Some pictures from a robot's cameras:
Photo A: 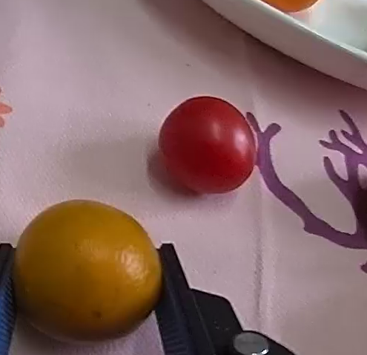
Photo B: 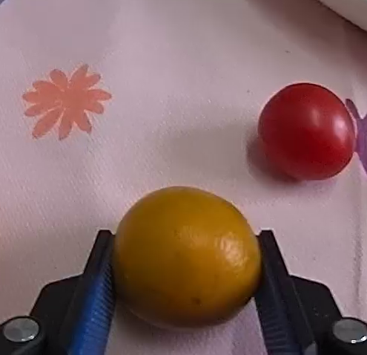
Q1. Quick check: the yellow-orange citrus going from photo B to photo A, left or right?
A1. left

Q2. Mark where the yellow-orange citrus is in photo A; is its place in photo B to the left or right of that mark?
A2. right

